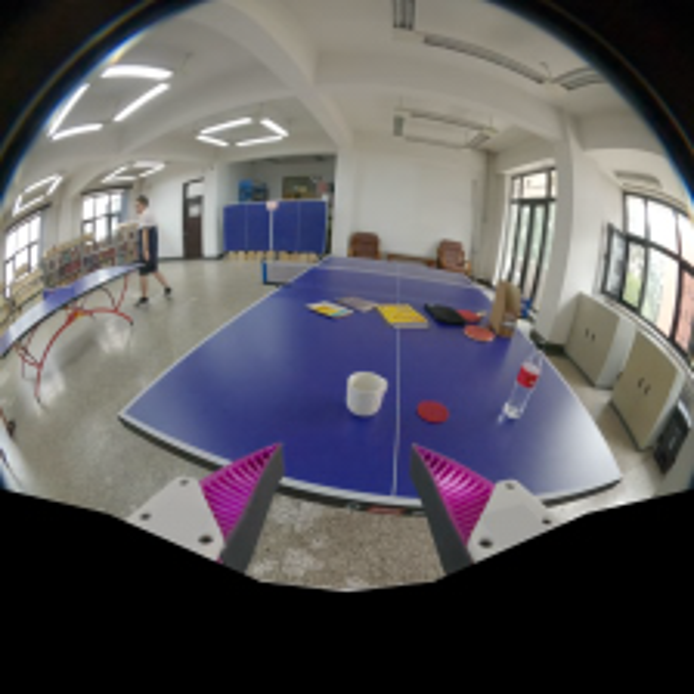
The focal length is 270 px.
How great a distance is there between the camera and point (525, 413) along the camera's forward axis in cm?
68.8

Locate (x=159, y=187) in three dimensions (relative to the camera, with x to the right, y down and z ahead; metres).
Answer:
(-6.392, -5.399, 6.206)

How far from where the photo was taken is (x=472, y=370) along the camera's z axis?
3.008 ft

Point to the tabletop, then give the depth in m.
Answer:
(280,388), 0.754 m

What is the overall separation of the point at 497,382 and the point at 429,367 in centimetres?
25.9

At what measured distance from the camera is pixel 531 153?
3101 mm

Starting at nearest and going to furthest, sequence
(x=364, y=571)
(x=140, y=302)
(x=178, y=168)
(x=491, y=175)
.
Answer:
(x=364, y=571)
(x=140, y=302)
(x=491, y=175)
(x=178, y=168)

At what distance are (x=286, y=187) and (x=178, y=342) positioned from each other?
7814 millimetres

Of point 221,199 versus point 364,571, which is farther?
point 221,199

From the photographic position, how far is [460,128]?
12.780 ft

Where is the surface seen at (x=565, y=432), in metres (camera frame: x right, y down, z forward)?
(0.674, 0.266, 0.592)

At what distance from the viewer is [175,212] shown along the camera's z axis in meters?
6.658

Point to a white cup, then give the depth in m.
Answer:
(367, 395), 0.644 m

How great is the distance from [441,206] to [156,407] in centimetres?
706.1

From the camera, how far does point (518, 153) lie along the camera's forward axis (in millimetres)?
3579

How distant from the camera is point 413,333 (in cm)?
118.5

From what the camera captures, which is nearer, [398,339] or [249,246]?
[398,339]

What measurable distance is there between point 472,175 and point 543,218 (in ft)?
9.063

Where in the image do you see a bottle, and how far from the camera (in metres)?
[522, 388], 0.628 metres

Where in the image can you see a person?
[147, 240]

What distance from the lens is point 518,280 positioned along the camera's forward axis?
15.704 feet
